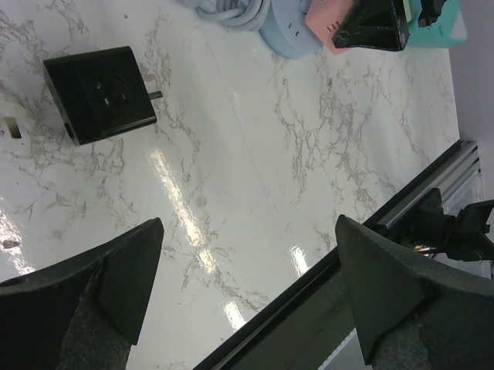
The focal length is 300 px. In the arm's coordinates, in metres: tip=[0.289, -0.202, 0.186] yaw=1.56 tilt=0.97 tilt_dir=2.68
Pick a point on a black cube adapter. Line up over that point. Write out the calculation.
Black cube adapter: at (102, 98)
Spot straight below the gripper: (154, 198)
Error right in the picture ~ -0.053 m
Error up in the picture ~ 0.078 m
Picture right, in the arm's axes = (cos(yaw), sin(yaw)) = (cos(1.56), sin(1.56)) = (0.011, 1.000)
Picture up, in the arm's axes = (-sin(yaw), cos(yaw)) = (-1.000, 0.011)
Move = error right * picture right + error up * picture up = -0.053 * (0.011, 1.000) + 0.078 * (-1.000, 0.011) = (-0.079, -0.052) m
New position = tip + move = (0.289, -0.202) + (-0.079, -0.052) = (0.210, -0.254) m
Distance to move = sqrt((-0.079)**2 + (-0.052)**2) = 0.095 m
Already lined up (within 0.02 m)? 0.095 >= 0.02, so no
